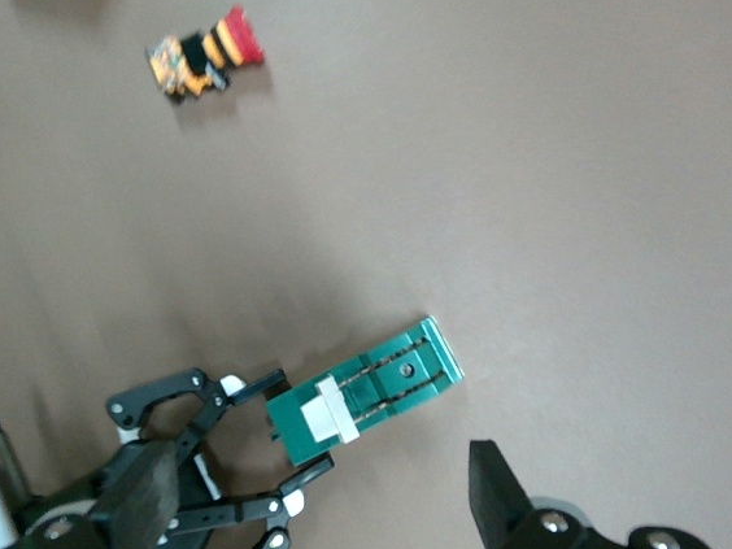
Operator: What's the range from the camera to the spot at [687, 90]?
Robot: 13.6 in
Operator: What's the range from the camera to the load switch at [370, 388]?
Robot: 12.1 in
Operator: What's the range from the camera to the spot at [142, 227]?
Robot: 14.1 in
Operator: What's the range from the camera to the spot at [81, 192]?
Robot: 14.4 in
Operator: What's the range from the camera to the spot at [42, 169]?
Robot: 14.6 in
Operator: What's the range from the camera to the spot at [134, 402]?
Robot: 11.7 in
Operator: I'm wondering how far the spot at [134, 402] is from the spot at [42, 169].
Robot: 8.0 in
